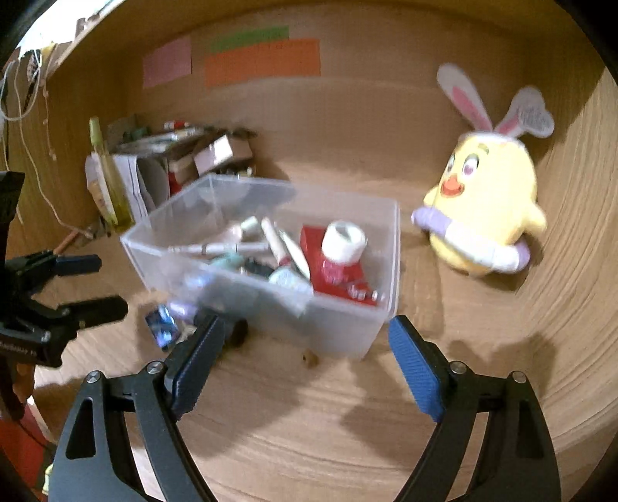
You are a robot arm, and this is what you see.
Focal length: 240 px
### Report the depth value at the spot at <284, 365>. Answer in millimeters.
184 mm

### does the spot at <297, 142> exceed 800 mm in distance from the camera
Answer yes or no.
No

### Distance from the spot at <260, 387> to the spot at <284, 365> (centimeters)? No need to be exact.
3 cm

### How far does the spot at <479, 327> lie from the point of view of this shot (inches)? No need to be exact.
8 in

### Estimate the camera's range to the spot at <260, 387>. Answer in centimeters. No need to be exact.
17 cm

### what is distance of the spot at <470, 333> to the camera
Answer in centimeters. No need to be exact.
20 cm

